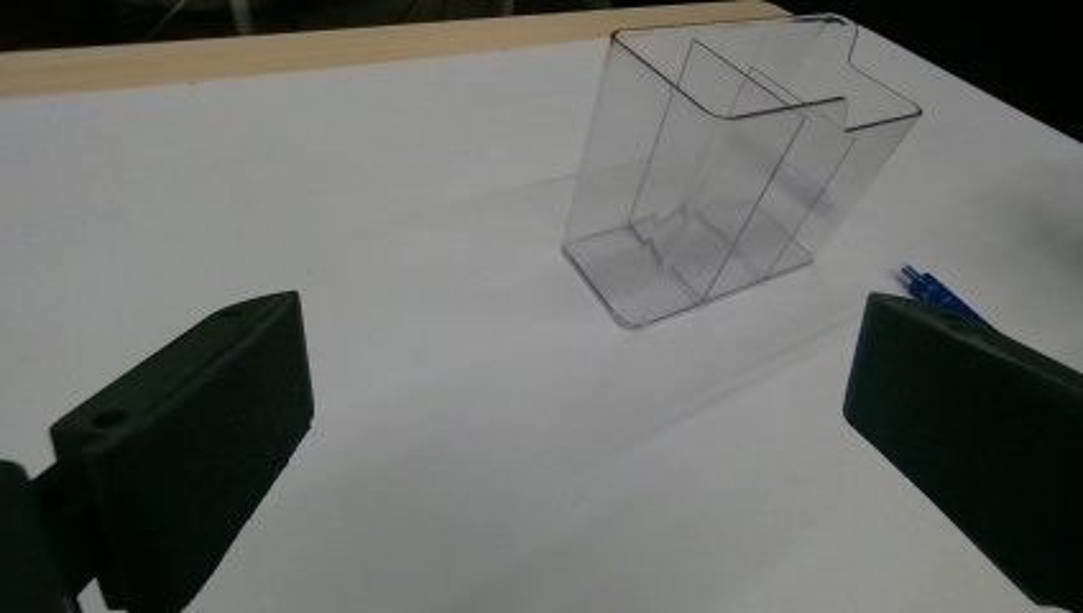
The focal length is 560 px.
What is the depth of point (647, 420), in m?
0.211
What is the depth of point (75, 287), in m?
0.214
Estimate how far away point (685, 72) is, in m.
0.225
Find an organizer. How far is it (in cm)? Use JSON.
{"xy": [747, 131], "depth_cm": 17.2}
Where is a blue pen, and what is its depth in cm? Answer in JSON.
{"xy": [925, 287], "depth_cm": 27.7}
